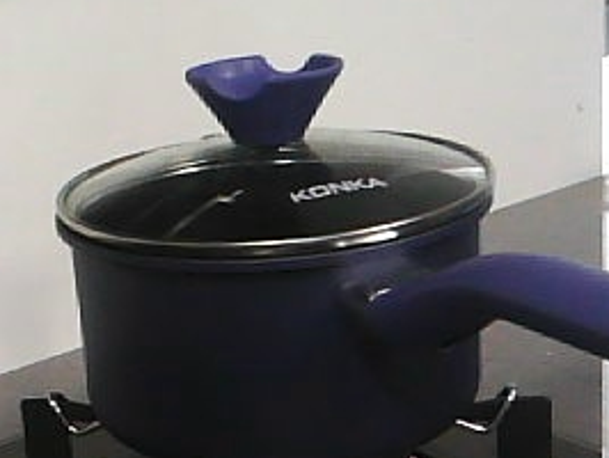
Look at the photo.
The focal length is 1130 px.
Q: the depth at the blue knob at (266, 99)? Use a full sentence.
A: The range from the camera to the blue knob at (266, 99) is 40 centimetres.
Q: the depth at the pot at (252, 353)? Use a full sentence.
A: The range from the camera to the pot at (252, 353) is 35 centimetres.
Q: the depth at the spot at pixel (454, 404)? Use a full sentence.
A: The range from the camera to the spot at pixel (454, 404) is 39 centimetres.
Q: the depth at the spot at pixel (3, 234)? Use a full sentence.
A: The range from the camera to the spot at pixel (3, 234) is 64 centimetres.
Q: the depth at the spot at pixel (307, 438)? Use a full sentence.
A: The range from the camera to the spot at pixel (307, 438) is 37 centimetres.
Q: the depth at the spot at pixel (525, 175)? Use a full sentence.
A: The range from the camera to the spot at pixel (525, 175) is 94 centimetres.
